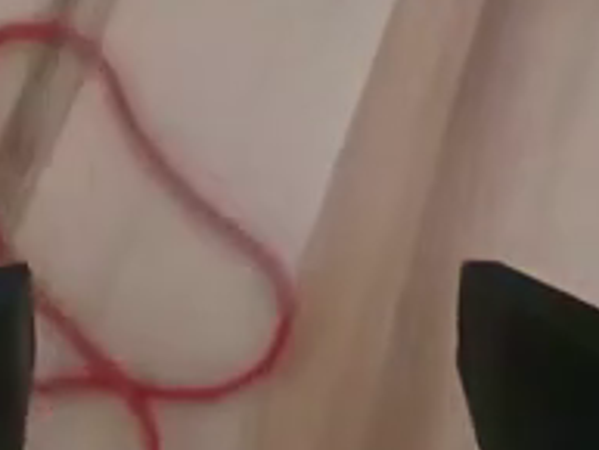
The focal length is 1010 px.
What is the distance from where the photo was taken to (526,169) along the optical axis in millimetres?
161

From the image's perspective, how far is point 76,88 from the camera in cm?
16.1

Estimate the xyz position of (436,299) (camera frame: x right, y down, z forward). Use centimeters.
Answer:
(2.0, 1.1, 15.9)

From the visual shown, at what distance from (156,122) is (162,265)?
23mm

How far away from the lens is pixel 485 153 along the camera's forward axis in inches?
6.33

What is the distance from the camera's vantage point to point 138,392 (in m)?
0.157

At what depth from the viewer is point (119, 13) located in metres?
0.162

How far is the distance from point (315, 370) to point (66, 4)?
7.2 centimetres

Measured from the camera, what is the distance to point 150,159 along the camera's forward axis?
160mm

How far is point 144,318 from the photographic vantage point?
0.158m

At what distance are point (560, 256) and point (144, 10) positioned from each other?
0.248 feet

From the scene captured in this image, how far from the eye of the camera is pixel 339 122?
16.1cm

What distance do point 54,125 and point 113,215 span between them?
0.059ft

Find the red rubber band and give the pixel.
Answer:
(144, 392)

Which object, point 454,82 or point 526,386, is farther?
point 454,82

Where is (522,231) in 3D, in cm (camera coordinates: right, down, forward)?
(3.3, 0.1, 16.0)
